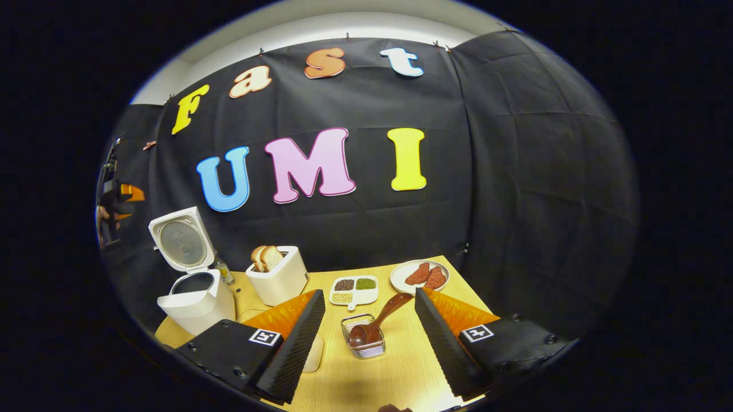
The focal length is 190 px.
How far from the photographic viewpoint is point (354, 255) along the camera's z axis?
0.83m

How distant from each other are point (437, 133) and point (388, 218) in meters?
0.52

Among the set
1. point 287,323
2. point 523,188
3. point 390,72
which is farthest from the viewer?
point 390,72

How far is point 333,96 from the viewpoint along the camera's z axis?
658mm

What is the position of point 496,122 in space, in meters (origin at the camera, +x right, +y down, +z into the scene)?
(0.607, -0.471, 0.613)

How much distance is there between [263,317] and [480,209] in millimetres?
978

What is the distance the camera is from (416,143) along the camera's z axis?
29.78 inches

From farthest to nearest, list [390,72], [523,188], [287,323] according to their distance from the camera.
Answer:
[390,72]
[523,188]
[287,323]

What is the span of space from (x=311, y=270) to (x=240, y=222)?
42.7cm

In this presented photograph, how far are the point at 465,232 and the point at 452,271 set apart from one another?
0.42m

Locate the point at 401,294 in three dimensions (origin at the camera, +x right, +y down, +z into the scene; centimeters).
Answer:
(5.8, 16.5, 28.5)

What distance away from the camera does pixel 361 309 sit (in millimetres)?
464

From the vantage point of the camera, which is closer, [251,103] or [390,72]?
[251,103]

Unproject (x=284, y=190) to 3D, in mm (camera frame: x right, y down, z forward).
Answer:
(-352, -97, 714)

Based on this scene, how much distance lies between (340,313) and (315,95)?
94.9cm

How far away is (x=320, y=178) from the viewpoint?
0.73 meters

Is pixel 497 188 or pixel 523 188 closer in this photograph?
pixel 523 188

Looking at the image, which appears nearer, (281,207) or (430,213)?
(281,207)

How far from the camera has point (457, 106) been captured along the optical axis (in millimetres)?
741

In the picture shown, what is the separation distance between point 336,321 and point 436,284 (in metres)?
0.32

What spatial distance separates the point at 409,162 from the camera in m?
0.77

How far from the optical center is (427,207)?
0.83 metres

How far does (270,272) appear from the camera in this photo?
0.45 metres
